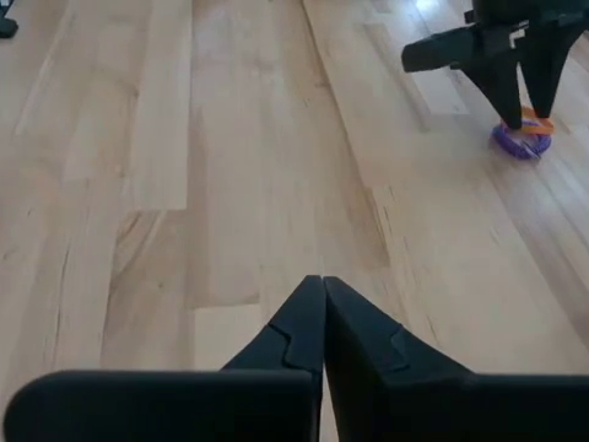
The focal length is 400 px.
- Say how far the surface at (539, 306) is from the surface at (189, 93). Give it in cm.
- 33.4 centimetres.
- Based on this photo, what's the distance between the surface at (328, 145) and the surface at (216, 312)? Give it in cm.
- 17.7 centimetres.
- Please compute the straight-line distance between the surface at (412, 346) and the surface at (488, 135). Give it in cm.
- 36.5 centimetres.
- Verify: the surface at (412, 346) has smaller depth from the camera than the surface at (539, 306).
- Yes.
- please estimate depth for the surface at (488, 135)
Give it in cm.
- 37.7 centimetres.
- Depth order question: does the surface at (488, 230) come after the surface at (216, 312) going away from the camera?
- Yes.
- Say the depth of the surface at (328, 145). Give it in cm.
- 34.5 centimetres.
